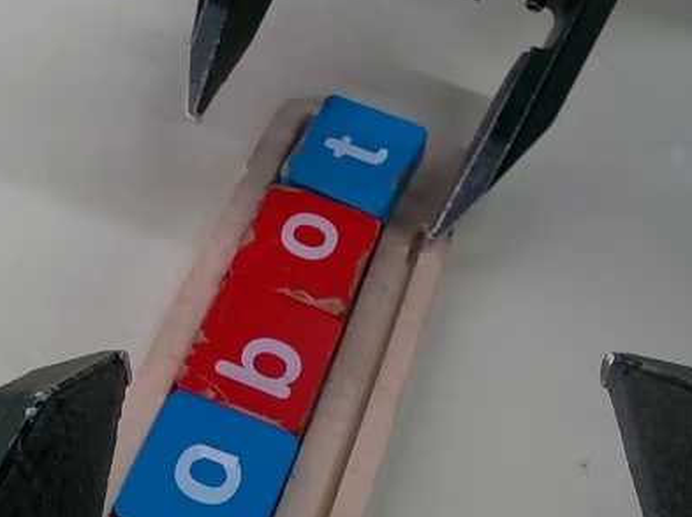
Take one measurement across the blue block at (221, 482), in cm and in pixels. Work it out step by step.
True size ≈ 3.1 cm
Opposite edges: (142, 451), (274, 504)
Apparent size = √((274 − 142)² + (504 − 451)²) = 142 px
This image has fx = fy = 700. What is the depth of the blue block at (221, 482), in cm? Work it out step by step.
Depth = focal length × true size ÷ apparent size = 700 × 3.1 ÷ 142 = 15.3 cm
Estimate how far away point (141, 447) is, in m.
0.153
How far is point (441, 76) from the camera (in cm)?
22.3
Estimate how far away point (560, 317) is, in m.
0.188
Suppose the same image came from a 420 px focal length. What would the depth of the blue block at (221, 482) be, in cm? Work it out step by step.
Depth = focal length × true size ÷ apparent size = 420 × 3.1 ÷ 142 = 9.2 cm
